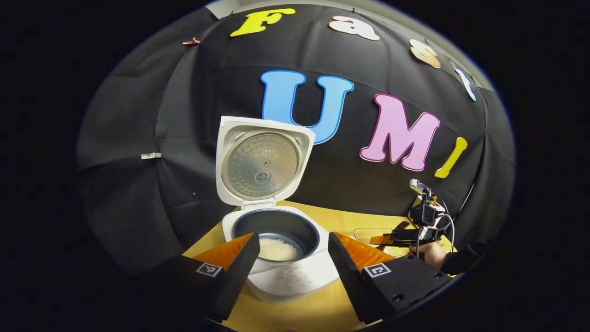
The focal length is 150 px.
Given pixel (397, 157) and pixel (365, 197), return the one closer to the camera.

Pixel (397, 157)

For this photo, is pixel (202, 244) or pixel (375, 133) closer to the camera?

Pixel (202, 244)

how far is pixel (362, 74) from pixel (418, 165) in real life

513 millimeters

